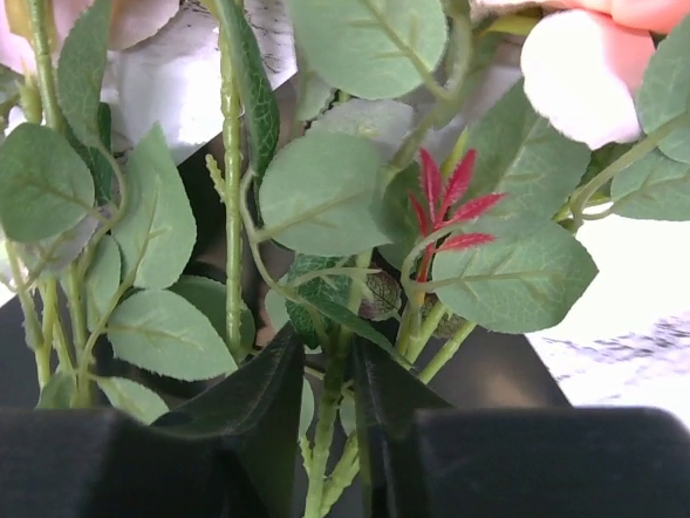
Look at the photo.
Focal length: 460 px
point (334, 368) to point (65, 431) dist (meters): 0.11
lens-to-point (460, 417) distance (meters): 0.03
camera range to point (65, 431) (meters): 0.03
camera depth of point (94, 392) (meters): 0.16
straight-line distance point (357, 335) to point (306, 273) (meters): 0.02
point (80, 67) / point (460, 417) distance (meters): 0.14
